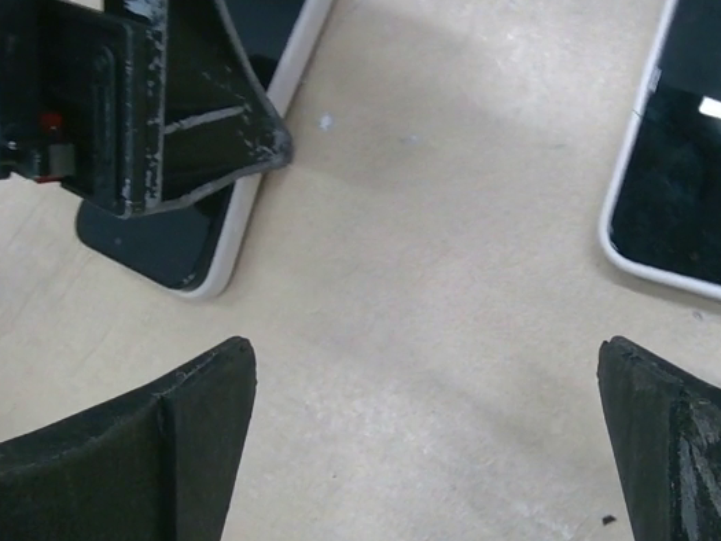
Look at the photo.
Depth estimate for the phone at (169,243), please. 24.5 cm
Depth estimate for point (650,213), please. 17.2 cm
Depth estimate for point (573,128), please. 19.6 cm
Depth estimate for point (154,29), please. 15.2 cm
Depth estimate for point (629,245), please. 17.4 cm
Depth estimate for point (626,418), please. 12.3 cm
